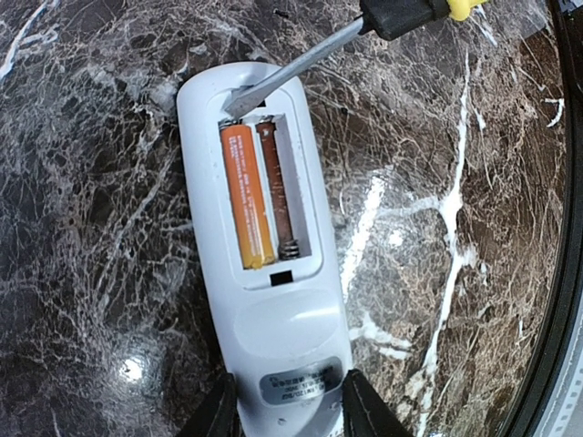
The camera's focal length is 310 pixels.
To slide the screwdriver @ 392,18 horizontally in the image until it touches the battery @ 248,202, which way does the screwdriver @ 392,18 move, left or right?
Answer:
left
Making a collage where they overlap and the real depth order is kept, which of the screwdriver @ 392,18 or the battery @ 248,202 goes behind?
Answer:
the battery
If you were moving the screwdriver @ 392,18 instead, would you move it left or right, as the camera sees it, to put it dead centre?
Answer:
left
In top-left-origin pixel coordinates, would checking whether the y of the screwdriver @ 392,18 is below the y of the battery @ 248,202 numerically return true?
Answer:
yes
